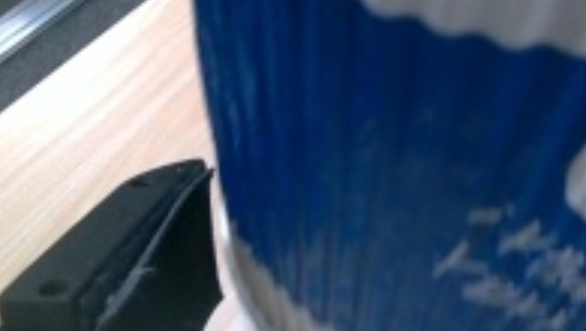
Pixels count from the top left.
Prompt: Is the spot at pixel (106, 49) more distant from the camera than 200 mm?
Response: Yes.

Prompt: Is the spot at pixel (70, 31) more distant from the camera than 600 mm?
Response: Yes.

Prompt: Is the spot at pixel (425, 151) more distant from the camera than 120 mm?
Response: No.

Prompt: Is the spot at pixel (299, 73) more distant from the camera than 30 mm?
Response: Yes.

